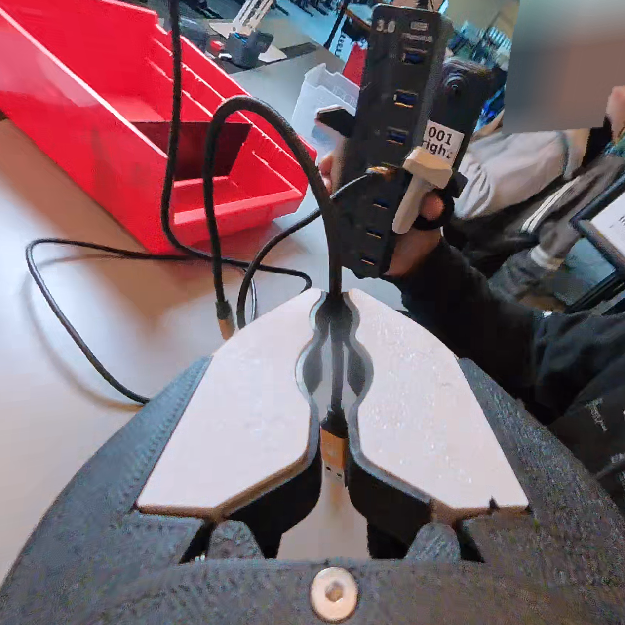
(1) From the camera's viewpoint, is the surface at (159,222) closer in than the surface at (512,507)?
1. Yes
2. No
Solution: 2.
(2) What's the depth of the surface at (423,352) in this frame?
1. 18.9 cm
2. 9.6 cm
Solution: 2.
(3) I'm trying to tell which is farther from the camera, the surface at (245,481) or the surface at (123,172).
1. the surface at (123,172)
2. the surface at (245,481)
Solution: 1.
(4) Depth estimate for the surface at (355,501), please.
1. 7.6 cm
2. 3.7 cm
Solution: 1.
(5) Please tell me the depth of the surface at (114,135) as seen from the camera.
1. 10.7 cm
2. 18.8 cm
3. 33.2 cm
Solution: 3.
